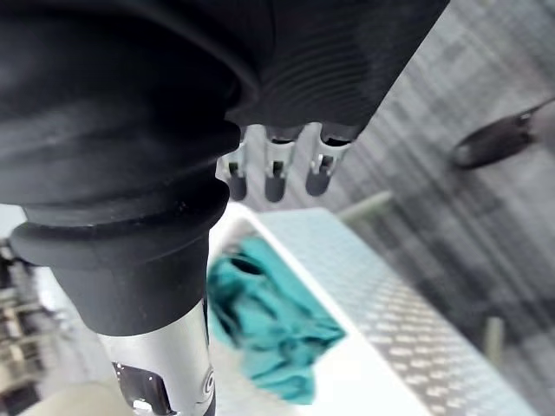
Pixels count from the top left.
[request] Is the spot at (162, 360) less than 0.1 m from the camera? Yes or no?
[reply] yes
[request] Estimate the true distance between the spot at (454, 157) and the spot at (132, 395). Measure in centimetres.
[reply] 62.4 cm
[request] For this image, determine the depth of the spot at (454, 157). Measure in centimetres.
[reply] 52.1 cm
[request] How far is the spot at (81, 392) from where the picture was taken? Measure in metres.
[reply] 0.425 m
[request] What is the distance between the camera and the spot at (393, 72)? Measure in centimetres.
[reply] 8.2 cm
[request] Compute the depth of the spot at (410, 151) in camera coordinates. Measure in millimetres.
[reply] 566 mm
